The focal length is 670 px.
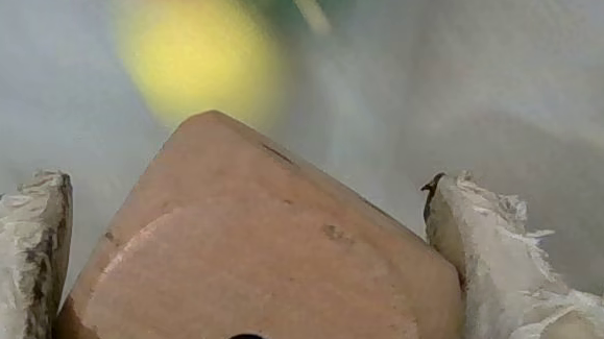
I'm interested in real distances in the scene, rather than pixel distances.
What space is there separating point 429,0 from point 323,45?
47 mm

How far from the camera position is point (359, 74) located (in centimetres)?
32.0

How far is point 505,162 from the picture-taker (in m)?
0.330

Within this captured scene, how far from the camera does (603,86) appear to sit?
0.304 metres

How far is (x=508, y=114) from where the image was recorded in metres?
0.318

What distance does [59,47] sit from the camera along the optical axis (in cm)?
34.4

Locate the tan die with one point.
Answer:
[252,318]

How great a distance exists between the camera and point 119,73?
0.345 metres

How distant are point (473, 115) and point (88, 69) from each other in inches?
7.52

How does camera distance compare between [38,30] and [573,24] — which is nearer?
[573,24]

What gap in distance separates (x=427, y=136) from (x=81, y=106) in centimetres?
18.1

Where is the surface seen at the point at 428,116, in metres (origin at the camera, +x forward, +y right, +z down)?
(0.325, 0.056, -0.023)

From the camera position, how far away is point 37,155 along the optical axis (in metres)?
0.385

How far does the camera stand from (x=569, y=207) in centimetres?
33.4

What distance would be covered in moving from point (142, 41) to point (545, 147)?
7.22 inches

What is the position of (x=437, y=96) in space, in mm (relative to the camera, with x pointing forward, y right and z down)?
(320, 59, -31)
